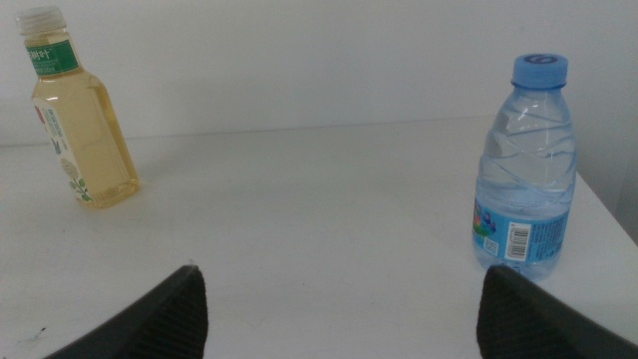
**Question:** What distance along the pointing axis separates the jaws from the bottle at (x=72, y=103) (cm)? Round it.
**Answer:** 34 centimetres

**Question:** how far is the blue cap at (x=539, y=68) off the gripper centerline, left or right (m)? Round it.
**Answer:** 0.13 metres right

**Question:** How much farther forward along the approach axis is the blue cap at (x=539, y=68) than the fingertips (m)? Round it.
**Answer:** 0.18 metres

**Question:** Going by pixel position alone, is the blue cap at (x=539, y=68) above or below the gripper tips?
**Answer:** above

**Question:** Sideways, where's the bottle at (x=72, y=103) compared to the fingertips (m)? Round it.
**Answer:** 0.25 metres left

